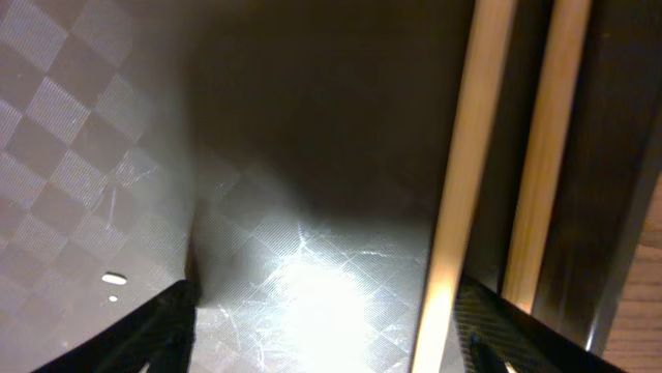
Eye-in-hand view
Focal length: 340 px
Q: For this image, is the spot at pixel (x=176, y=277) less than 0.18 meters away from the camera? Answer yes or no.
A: yes
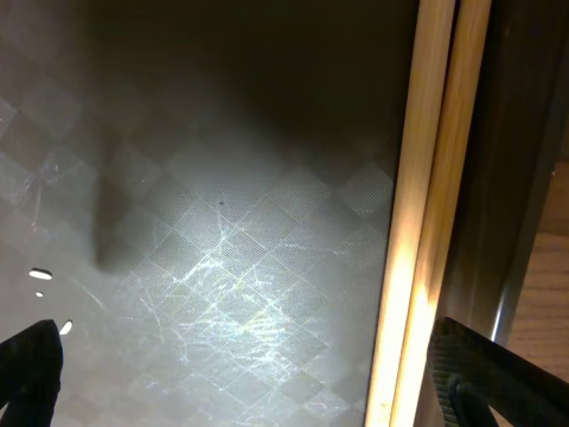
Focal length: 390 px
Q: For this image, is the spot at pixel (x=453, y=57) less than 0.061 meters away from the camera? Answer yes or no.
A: no
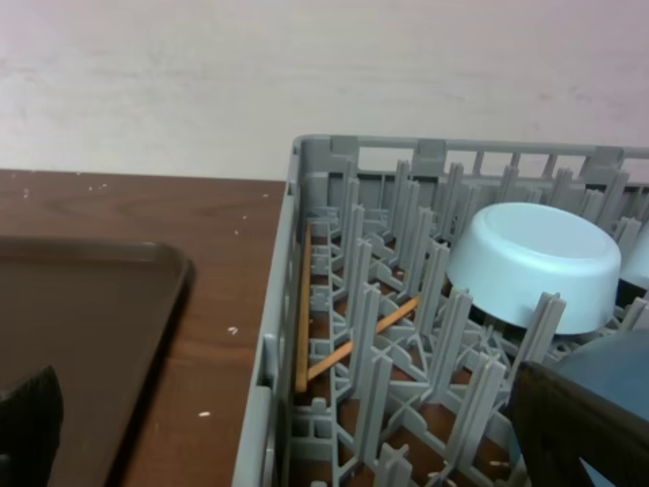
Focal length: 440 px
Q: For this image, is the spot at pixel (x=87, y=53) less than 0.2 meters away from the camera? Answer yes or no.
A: no
